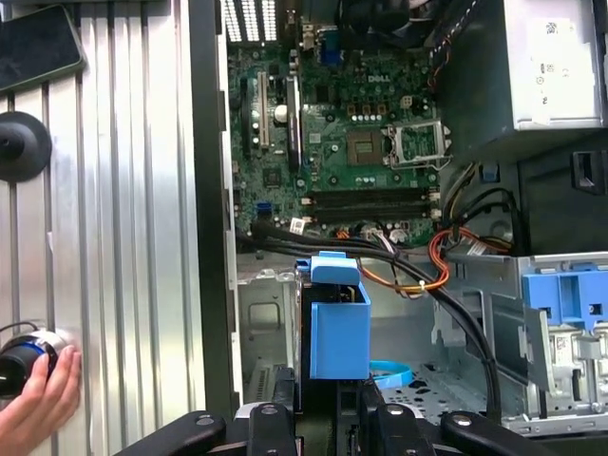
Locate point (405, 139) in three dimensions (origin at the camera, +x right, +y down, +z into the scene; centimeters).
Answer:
(12.1, -11.1, 44.7)

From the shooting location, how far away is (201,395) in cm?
43.4

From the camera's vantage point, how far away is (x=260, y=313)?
1.461 ft

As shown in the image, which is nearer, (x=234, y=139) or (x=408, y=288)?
(x=408, y=288)

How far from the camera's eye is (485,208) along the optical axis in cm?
45.7

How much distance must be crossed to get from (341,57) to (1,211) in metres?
0.442

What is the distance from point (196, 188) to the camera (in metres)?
0.277

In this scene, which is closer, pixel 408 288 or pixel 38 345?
pixel 408 288

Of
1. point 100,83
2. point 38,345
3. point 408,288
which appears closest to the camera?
point 408,288

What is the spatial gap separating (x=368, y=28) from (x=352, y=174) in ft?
0.499

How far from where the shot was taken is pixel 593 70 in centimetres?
31.1

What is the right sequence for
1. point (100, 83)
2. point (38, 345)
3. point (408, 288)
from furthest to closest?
point (100, 83), point (38, 345), point (408, 288)

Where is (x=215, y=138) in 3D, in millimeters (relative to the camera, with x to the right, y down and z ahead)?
(-66, -70, 280)

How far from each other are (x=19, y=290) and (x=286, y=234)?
1.075 feet

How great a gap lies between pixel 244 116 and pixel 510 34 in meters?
0.273

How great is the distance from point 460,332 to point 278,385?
1.061 feet

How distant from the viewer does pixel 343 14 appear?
1.189 feet

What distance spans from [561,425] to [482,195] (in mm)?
235

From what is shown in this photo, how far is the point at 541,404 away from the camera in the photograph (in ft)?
0.973

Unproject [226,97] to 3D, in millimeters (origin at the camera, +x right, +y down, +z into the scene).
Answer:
(-60, -104, 289)

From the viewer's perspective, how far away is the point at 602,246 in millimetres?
343

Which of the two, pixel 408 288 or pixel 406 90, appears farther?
pixel 406 90

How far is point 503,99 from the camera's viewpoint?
1.049 ft
